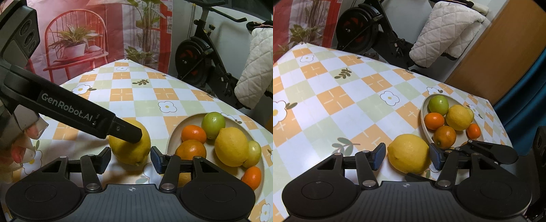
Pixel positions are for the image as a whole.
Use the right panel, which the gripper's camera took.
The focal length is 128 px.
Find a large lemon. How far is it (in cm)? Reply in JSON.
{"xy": [409, 153], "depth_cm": 15.1}
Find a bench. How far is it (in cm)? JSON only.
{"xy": [341, 109], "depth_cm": 20.0}
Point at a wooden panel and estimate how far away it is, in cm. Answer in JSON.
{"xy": [494, 51], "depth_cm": 45.2}
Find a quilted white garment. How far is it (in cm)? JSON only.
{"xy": [445, 29], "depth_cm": 56.1}
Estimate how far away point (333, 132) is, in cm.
17.0
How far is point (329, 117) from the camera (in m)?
0.181
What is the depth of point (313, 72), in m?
0.214
